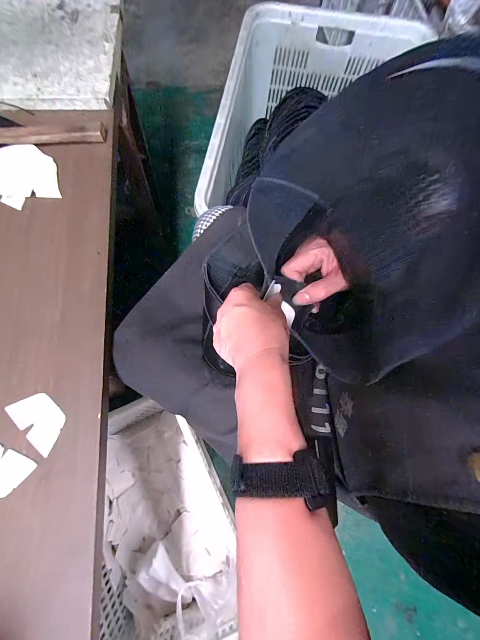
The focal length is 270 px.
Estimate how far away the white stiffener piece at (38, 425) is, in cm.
35.3
